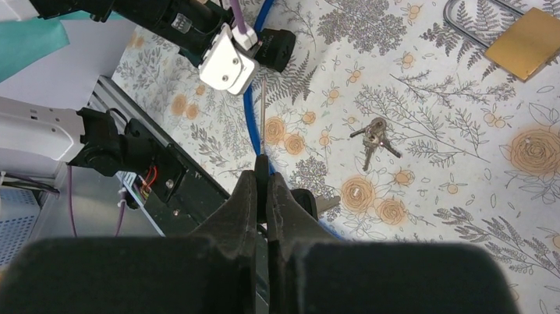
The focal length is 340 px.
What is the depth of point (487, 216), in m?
0.309
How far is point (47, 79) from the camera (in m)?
0.719
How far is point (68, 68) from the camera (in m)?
0.740
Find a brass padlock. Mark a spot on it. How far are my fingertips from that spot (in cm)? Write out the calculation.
Where the fingertips would meet: at (264, 177), depth ≈ 14.9 cm
Brass padlock: at (539, 34), depth ≈ 30.0 cm
Ahead = object depth - fingertip depth = 30.0 - 14.9 = 15.1 cm
Right of the fingertips ≈ 24.7 cm
Down from the fingertips ≈ -11.0 cm
Total distance = √(ahead² + right² + down²) = √(15.1² + 24.7² + (-11.0)²) = 31.0 cm
